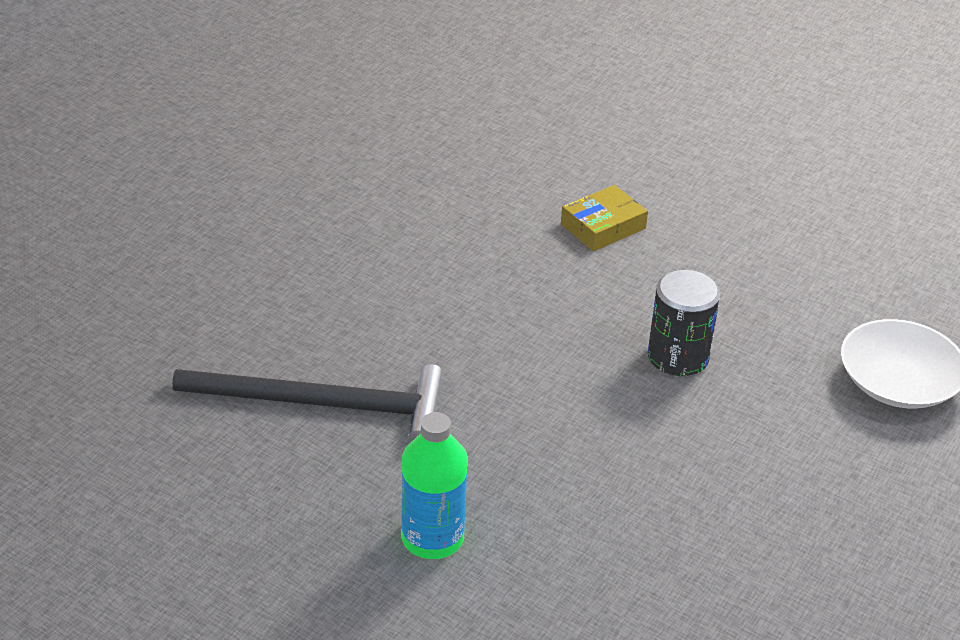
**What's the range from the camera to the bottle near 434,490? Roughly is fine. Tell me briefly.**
1.7 meters from the camera.

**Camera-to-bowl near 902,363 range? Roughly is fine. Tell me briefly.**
2.0 meters, roughly.

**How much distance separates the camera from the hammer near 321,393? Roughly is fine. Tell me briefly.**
Roughly 1.9 meters from the viewpoint.

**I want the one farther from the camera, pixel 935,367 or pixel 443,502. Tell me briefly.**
Probably pixel 935,367.

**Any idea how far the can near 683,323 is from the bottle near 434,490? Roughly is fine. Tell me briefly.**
About 0.4 meters apart.

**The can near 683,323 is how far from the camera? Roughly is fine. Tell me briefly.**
Looks like 1.9 meters.

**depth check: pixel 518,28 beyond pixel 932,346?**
Yes.

